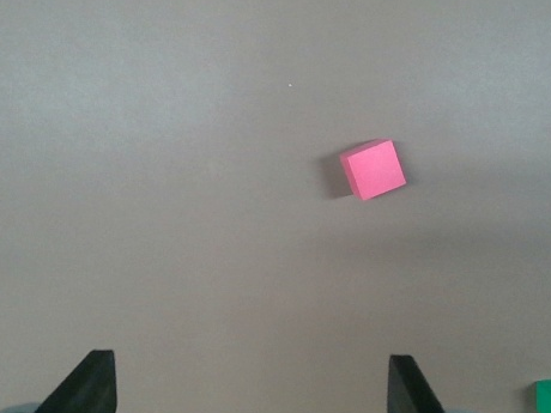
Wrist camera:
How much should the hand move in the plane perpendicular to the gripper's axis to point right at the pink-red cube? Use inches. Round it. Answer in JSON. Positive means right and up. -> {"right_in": 5, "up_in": 3}
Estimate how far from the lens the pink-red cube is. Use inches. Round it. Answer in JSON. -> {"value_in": 23}
